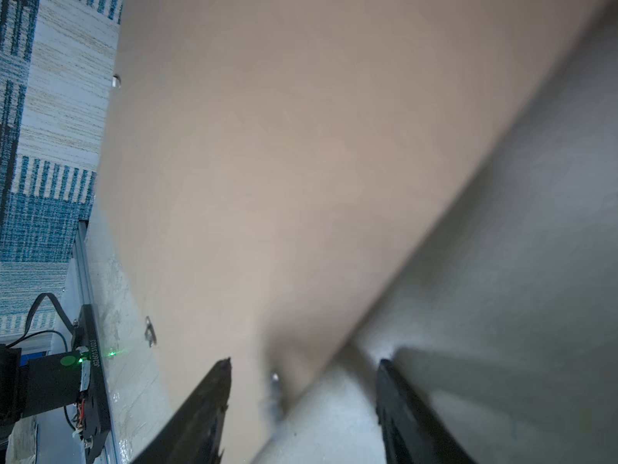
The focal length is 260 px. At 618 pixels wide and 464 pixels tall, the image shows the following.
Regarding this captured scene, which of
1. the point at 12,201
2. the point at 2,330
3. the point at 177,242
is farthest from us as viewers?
the point at 2,330

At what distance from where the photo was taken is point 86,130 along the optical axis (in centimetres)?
47.4

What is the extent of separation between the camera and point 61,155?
0.469 m

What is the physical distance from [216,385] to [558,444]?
93mm

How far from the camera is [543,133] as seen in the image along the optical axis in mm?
74

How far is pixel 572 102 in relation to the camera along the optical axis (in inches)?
2.77

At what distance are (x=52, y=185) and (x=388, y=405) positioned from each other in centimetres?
66.4

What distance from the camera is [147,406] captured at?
234mm

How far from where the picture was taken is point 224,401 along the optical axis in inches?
3.49

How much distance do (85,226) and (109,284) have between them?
28.2 centimetres

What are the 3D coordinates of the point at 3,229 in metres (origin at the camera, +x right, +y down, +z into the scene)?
(-0.568, -0.005, 0.468)

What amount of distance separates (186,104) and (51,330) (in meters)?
0.744

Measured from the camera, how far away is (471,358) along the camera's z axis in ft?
0.272

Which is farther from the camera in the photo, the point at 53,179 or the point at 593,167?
the point at 53,179

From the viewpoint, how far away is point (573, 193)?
0.232ft

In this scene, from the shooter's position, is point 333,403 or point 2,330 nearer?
point 333,403

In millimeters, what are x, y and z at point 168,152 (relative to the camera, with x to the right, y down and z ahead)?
(-110, -58, 200)

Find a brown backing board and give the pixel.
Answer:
(277,161)
